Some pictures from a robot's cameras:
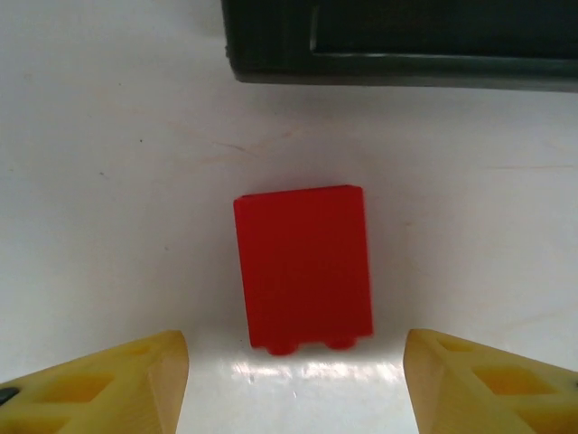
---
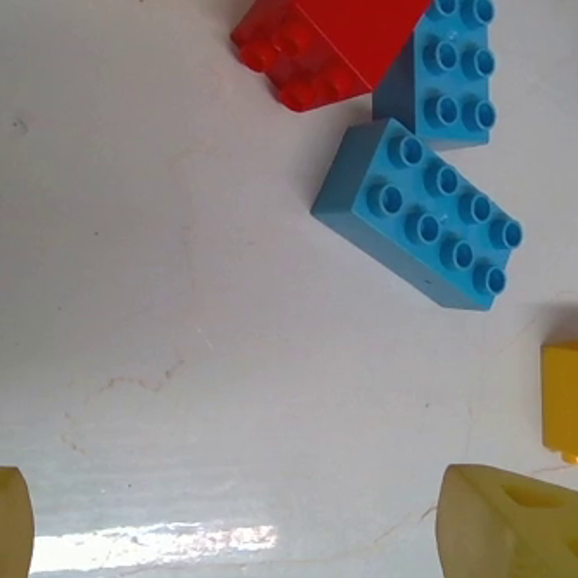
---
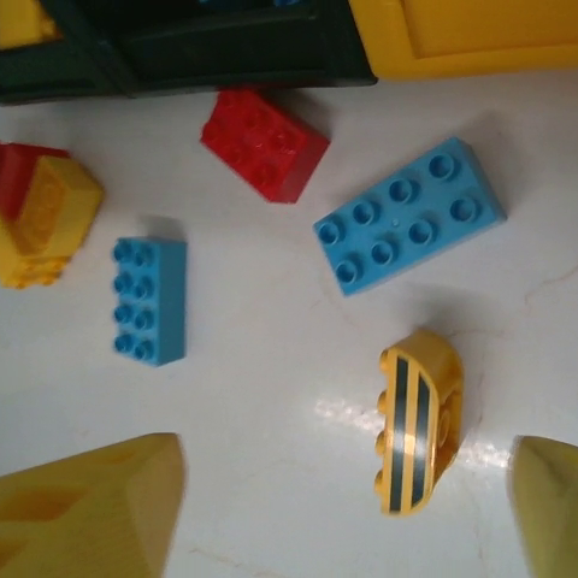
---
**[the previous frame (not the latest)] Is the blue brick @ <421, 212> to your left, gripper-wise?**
no

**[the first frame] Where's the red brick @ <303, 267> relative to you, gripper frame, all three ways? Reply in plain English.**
Go 2 mm to the right, 23 mm up and 4 mm forward.

